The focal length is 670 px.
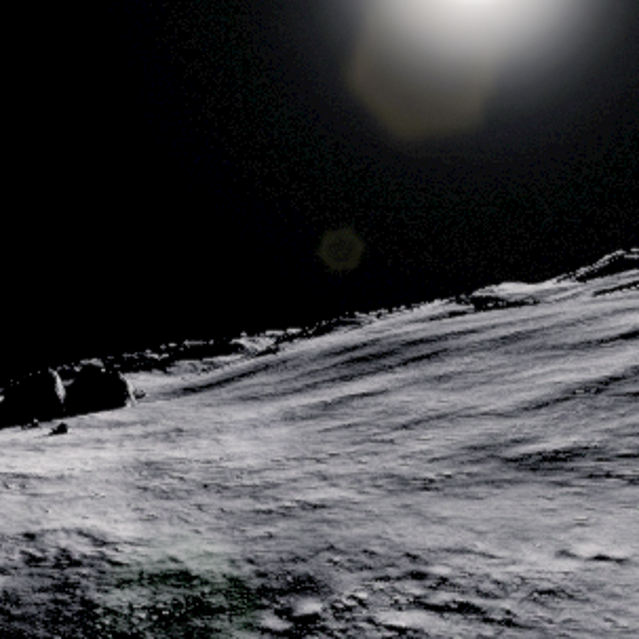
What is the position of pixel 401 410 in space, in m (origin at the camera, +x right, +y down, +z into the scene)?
(6.68, 7.63, 55.21)

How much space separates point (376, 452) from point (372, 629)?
71.3 ft

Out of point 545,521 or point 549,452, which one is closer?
point 545,521

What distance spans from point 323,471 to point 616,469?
52.4ft

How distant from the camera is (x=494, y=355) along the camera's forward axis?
247 ft

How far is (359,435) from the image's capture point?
157 feet

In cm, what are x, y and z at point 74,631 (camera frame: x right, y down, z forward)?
(-848, 1089, 2298)

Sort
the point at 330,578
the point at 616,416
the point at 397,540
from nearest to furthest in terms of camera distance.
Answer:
the point at 330,578 → the point at 397,540 → the point at 616,416

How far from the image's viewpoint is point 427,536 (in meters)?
25.5

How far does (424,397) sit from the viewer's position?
5915cm

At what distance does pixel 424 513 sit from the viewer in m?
28.1

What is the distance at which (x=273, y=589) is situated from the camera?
23.6 meters

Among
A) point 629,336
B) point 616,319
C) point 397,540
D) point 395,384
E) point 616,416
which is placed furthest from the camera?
point 616,319

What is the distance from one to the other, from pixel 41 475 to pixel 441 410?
29.4 m

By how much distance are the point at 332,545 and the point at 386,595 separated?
5.50 metres

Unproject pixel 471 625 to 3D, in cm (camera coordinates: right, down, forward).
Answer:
(413, 842, 1836)

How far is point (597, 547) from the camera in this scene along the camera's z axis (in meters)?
21.6

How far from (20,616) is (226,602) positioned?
809cm

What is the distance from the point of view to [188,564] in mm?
27324

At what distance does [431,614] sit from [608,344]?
5198 centimetres

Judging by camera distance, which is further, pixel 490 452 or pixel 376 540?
pixel 490 452

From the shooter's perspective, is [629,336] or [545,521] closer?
[545,521]

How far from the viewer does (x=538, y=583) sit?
19971 millimetres
